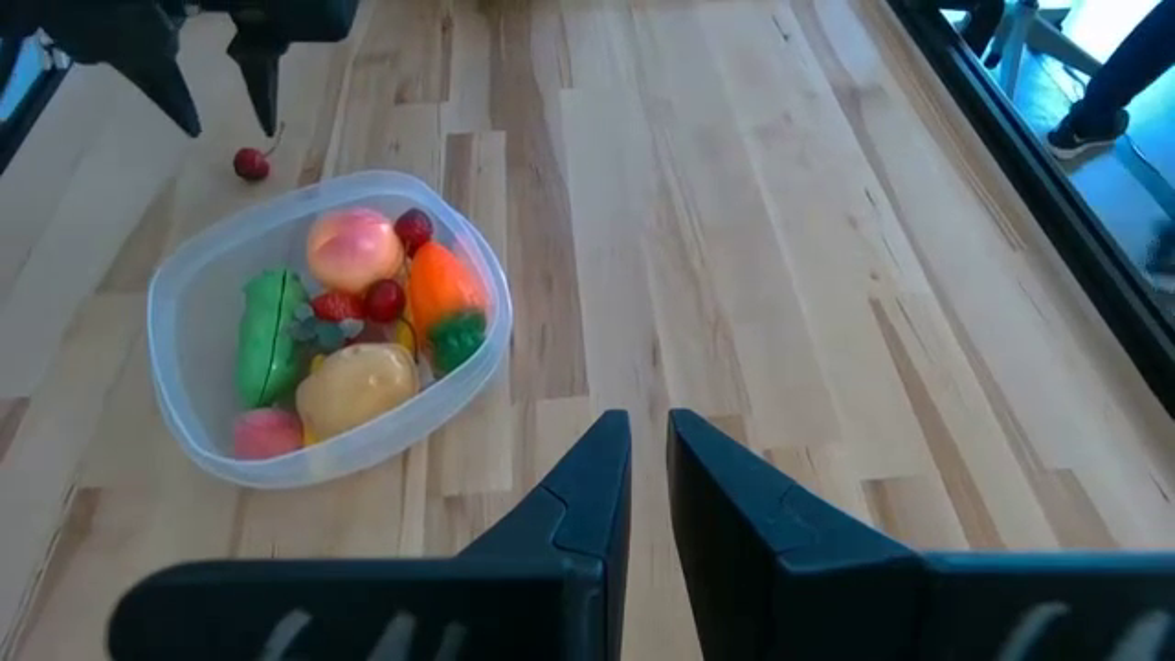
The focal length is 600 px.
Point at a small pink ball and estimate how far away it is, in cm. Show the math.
Pixel: (267, 428)
Edges: (234, 434), (302, 434)
Apparent span = 302 - 234 = 68 px
True span ~ 3.2 cm
Depth = focal length * true span / apparent span = 600 * 3.2 / 68 = 28.2 cm
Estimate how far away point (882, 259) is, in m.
0.390
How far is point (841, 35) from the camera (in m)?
0.538
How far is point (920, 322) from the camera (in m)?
0.362
